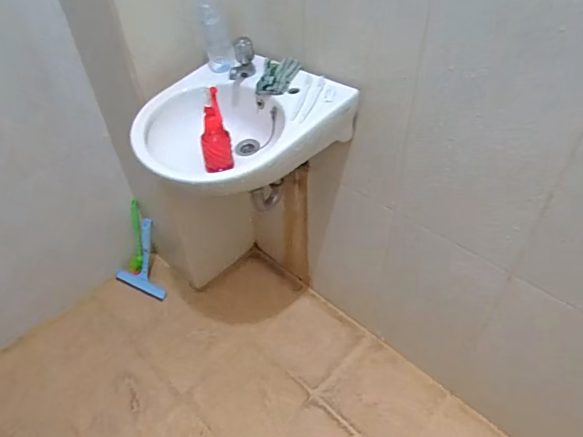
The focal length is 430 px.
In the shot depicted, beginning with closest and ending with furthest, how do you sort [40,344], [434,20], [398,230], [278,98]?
[434,20], [278,98], [398,230], [40,344]

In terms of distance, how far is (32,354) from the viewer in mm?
1481

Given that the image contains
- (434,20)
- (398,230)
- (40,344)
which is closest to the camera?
(434,20)

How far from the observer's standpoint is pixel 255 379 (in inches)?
53.43

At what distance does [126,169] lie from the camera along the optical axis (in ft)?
4.956

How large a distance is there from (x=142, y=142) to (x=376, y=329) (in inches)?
36.38

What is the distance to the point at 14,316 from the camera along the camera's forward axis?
4.980 ft

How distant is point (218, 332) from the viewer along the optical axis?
1.482m

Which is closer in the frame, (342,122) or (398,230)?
(342,122)

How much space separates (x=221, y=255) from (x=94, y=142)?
0.617m

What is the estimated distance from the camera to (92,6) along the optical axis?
122.1 centimetres

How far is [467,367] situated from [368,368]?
0.924 ft

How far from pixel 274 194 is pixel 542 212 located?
25.65 inches

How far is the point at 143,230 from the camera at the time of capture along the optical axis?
5.263ft

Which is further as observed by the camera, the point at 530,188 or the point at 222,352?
the point at 222,352

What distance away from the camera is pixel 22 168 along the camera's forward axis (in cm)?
143.2

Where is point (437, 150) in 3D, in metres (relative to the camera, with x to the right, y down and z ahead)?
(0.304, -0.144, 0.924)

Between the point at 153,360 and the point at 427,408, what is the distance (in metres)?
0.874

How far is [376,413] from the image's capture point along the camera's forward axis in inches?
49.83

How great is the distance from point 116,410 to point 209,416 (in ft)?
0.970

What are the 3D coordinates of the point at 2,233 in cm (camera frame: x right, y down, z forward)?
(-102.5, 5.2, 147.4)

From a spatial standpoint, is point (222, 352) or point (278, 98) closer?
point (278, 98)

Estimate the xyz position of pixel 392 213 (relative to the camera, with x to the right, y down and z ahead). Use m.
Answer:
(0.252, -0.012, 1.100)
